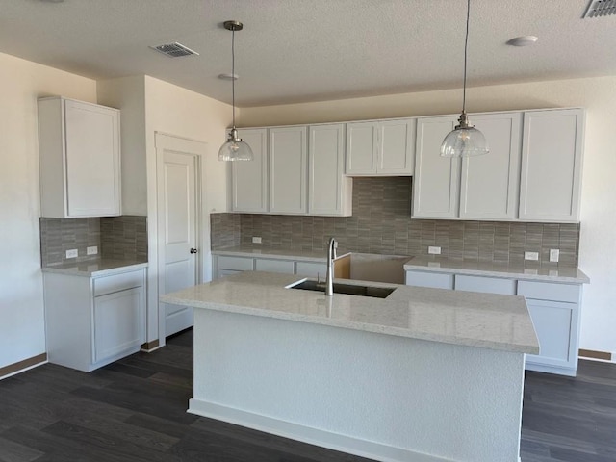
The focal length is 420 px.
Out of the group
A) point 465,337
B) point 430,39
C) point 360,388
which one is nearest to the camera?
point 465,337

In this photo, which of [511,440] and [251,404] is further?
[251,404]

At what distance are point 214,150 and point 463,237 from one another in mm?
3076

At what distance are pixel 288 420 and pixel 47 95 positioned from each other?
3.51 m

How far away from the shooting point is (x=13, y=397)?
10.7 ft

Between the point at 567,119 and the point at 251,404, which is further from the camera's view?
the point at 567,119

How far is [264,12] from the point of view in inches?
104

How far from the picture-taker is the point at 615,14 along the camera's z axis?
8.68 ft

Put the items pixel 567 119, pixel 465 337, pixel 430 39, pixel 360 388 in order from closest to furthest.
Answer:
pixel 465 337 < pixel 360 388 < pixel 430 39 < pixel 567 119

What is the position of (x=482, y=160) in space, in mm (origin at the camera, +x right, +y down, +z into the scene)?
(1722, -698, 4121)

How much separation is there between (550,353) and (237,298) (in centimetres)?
293

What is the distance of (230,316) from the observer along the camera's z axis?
290 cm

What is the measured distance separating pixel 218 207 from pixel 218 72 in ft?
5.76

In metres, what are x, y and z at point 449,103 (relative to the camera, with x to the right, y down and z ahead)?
(1.52, -1.37, 4.50)

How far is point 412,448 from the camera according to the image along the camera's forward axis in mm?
2467

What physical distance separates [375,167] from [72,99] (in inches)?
118

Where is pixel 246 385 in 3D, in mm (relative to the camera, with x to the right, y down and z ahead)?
(-423, 1070, 2895)

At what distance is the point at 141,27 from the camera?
2898 millimetres

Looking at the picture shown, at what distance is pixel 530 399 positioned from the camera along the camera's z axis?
3322 millimetres

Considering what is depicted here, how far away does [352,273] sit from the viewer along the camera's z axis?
506 cm

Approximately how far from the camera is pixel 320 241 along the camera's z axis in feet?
17.2

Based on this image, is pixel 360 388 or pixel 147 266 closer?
pixel 360 388

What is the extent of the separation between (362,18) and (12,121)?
303 cm
